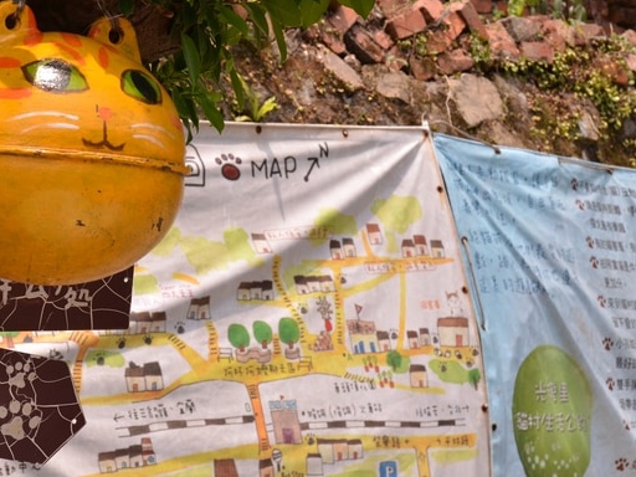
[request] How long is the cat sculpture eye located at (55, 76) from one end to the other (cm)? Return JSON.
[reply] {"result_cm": 7}
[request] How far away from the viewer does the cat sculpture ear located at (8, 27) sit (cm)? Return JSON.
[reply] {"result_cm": 195}
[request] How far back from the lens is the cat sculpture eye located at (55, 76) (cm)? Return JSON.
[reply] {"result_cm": 185}
